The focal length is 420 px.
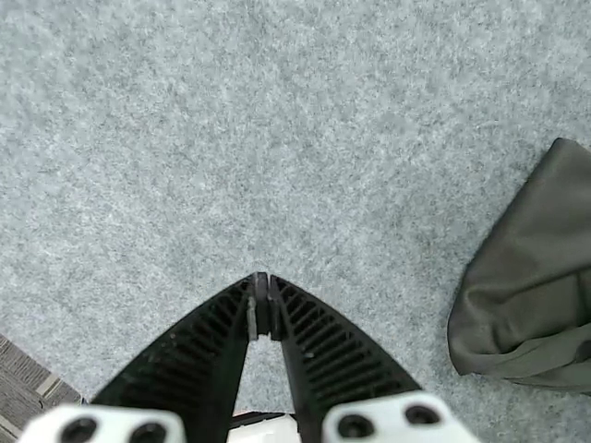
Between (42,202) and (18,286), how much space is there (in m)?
0.06

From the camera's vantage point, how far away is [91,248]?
27.2 centimetres

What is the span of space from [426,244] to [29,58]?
0.27 m

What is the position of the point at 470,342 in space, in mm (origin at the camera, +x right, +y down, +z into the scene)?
(118, 80, 270)

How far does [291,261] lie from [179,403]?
189 mm

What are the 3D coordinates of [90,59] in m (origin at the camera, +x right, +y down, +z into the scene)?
(-0.116, -0.094, 0.251)

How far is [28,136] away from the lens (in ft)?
0.85

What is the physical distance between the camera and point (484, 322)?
0.887 feet

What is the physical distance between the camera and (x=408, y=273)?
0.27 metres

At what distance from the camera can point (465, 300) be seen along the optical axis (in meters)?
0.27

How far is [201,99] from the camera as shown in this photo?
0.829 ft

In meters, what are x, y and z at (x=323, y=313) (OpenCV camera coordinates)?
(0.010, 0.025, 0.110)

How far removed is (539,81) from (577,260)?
11.4 centimetres

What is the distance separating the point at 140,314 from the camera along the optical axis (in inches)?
10.94

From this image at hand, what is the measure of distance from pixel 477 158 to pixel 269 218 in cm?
13.2

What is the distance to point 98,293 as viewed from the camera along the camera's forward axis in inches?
10.89

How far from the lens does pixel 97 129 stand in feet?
0.85

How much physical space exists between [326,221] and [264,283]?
0.456 feet
